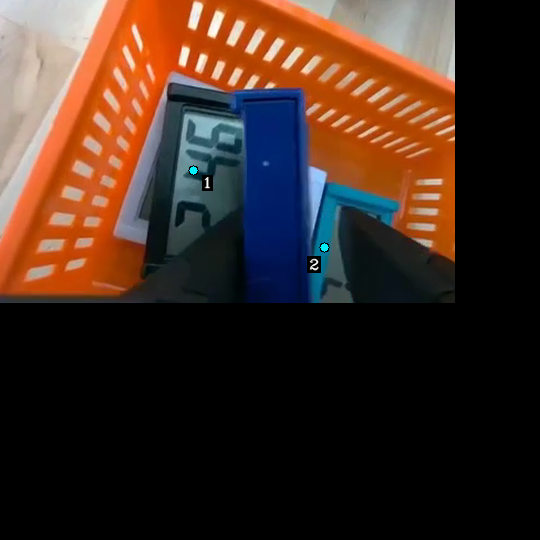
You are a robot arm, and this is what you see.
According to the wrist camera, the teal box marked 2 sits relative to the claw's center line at two centimetres down.
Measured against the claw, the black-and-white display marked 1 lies left.
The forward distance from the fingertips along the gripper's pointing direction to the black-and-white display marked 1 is one centimetre.
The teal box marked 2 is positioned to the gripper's right.
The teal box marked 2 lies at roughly thirteen centimetres from the camera.
